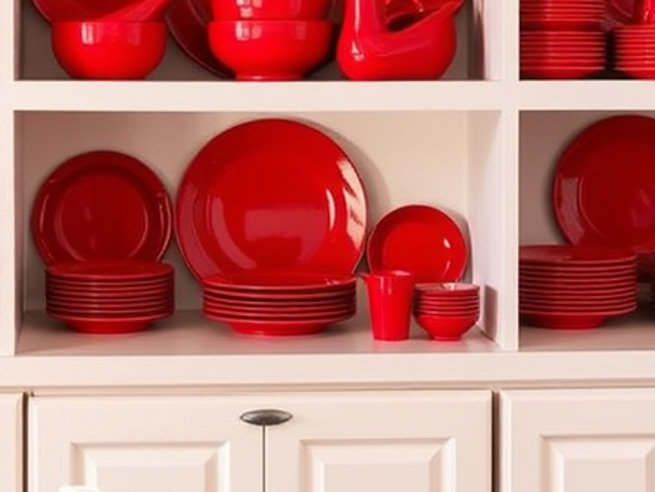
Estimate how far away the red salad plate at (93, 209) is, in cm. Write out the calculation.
Opposite edges: (31, 211), (173, 211)
True size: about 26.9 cm
Size in pixels = 173 - 31 = 142 px
Focal length: about 1870 px
Distance = focal length * true size / size in pixels = 1870 * 26.9 / 142 = 354.2 cm
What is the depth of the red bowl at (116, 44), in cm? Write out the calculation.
Opposite edges: (52, 50), (166, 48)
True size: about 19.9 cm
Size in pixels = sqrt((166 - 52)^2 + (50 - 48)^2) = 114 px
Distance = focal length * true size / size in pixels = 1870 * 19.9 / 114 = 326.4 cm
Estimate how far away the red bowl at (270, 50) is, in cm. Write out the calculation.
Opposite edges: (208, 46), (331, 46)
True size: about 21.6 cm
Size in pixels = 331 - 208 = 123 px
Distance = focal length * true size / size in pixels = 1870 * 21.6 / 123 = 328.4 cm
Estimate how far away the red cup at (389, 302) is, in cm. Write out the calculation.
Opposite edges: (389, 270), (389, 343)
True size: about 12.7 cm
Size in pixels = 343 - 270 = 73 px
Distance = focal length * true size / size in pixels = 1870 * 12.7 / 73 = 325.3 cm
